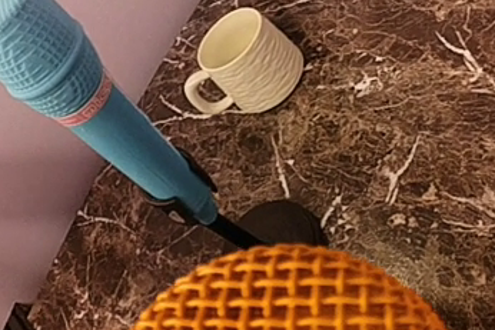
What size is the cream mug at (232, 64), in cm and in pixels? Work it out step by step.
Actual size ≈ 11.9 cm
Endpoints: (205, 37), (275, 106)
Apparent size = √((275 − 205)² + (106 − 37)²) = 98 px
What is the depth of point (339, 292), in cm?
7.0
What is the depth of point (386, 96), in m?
0.49
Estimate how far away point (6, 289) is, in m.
0.65
